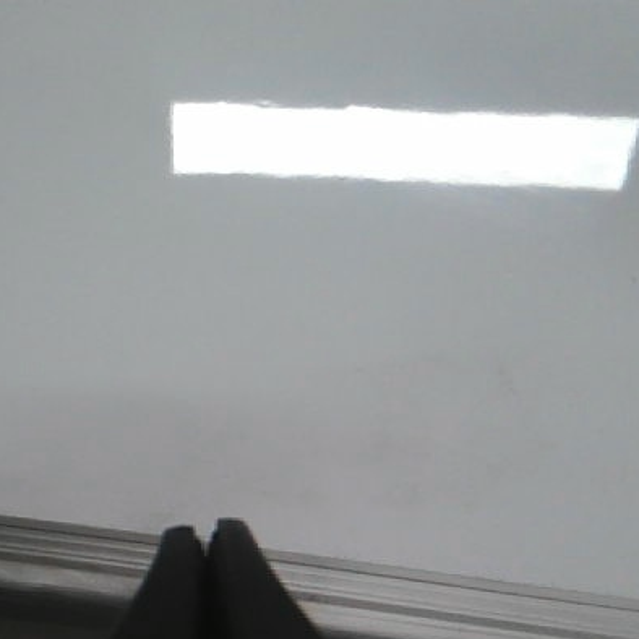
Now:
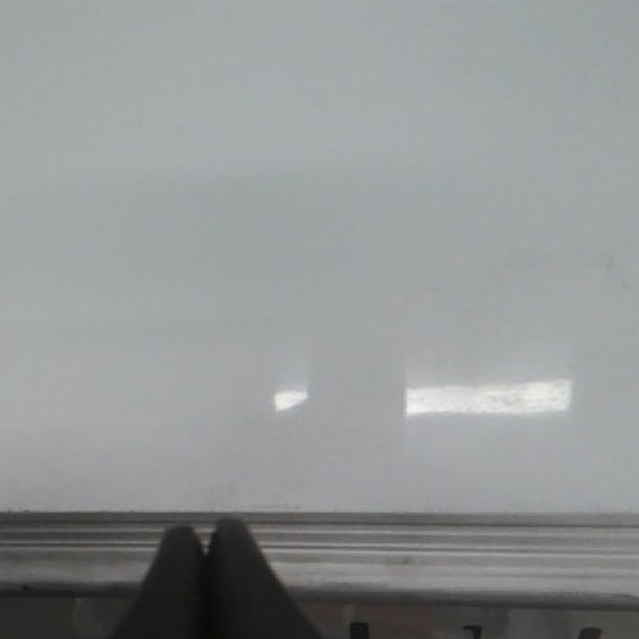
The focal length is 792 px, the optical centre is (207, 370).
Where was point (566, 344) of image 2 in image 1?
[463, 429]
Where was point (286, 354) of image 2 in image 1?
[235, 404]
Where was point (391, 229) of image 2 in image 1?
[335, 317]
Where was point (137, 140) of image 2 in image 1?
[142, 215]
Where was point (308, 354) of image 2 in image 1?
[254, 407]
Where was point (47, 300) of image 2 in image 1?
[39, 329]
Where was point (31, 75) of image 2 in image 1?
[66, 153]
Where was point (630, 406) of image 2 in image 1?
[509, 487]
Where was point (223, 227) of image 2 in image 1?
[200, 294]
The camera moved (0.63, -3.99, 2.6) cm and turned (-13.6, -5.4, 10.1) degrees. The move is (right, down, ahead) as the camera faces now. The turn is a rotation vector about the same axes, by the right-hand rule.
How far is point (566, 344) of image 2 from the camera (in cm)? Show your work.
Same point in image 1: (463, 429)
Lens distortion: small
Without the rotation = (463, 429) rotated by (13.6, 5.4, -10.1) degrees = (543, 184)
Disparity in y = 184 - 344 = -160 px
Pixels from centre = 184 - 370 = -186 px
Depth = (focal length * move down - pixels from centre * move ahead) / disparity = (792 * (-3.99) - (-186) * 2.6) / (-160) = (-3160.08 - (-483.6)) / (-160) = -2676.48 / (-160) = 16.7 cm
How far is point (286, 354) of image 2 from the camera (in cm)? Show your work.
Same point in image 1: (235, 404)
Lens distortion: small
Without the rotation = (235, 404) rotated by (13.6, 5.4, -10.1) degrees = (300, 202)
Disparity in y = 202 - 354 = -152 px
Pixels from centre = 202 - 370 = -168 px
Depth = (focal length * move down - pixels from centre * move ahead) / disparity = (792 * (-3.99) - (-168) * 2.6) / (-152) = (-3160.08 - (-436.8)) / (-152) = -2723.28 / (-152) = 17.9 cm
